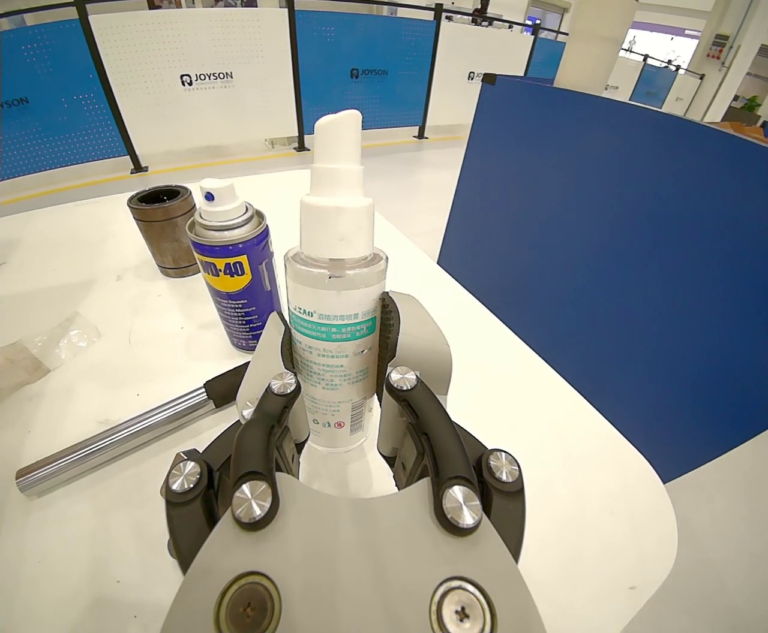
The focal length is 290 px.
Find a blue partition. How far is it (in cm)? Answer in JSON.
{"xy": [600, 269], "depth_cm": 42.9}
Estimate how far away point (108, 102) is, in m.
1.829
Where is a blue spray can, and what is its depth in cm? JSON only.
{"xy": [231, 269], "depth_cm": 16.3}
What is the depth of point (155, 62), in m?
1.812
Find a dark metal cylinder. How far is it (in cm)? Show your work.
Pixel: (162, 230)
Edge pixels: (156, 186), (181, 277)
Span in the image = sqrt((181 - 156)^2 + (277 - 186)^2) = 94 px
True span ≈ 8.4 cm
Distance from the camera = focal length * true span / span in the image = 290 * 8.4 / 94 = 25.9 cm
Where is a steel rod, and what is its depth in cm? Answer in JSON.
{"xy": [119, 437], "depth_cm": 15.6}
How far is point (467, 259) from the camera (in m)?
0.680
